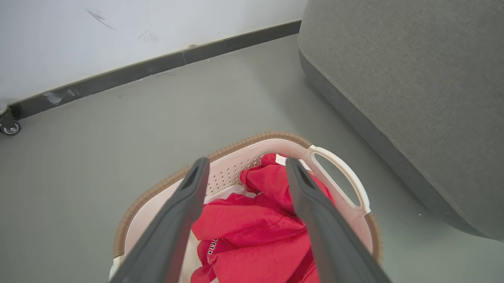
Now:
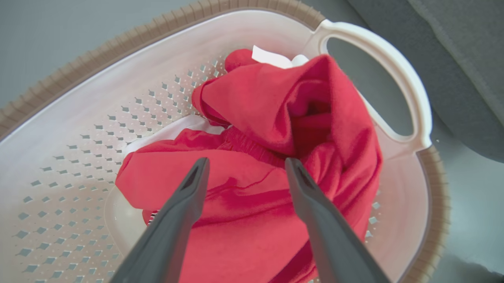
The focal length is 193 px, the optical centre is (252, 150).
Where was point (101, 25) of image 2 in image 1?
[184, 124]
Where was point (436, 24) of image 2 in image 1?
[390, 138]
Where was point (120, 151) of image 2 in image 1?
hidden
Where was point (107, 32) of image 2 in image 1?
[187, 128]
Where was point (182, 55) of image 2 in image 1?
[240, 155]
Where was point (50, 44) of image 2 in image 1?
[152, 133]
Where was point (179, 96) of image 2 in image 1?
[233, 173]
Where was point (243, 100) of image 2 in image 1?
[271, 182]
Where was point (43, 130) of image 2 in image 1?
[169, 189]
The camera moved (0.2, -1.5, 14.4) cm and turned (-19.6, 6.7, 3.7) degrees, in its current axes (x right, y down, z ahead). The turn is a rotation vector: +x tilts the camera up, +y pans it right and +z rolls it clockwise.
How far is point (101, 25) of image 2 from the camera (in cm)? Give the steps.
Same point in image 1: (184, 124)
Lens distortion: too large to triangulate
Depth ≈ 31.7 cm
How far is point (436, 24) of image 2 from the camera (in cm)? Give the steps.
Same point in image 1: (390, 138)
Lens distortion: too large to triangulate
Depth ≈ 20.2 cm
